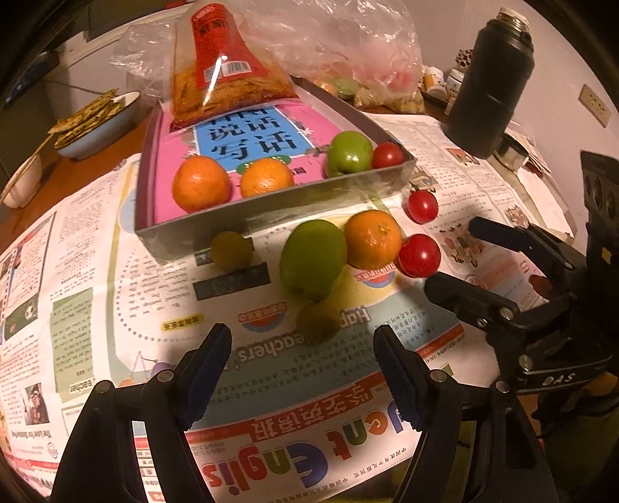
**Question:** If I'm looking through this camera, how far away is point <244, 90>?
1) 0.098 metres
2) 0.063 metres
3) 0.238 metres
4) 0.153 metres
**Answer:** 3)

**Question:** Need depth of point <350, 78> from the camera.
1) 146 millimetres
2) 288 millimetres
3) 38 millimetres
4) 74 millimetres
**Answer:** 2)

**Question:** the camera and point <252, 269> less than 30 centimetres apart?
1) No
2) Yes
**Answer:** 2)

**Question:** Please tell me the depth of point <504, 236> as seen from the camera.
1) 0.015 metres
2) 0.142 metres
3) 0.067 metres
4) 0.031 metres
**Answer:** 2)

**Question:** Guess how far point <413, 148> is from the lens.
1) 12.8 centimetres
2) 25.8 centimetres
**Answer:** 2)

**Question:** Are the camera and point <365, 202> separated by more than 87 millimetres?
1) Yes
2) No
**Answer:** 1)

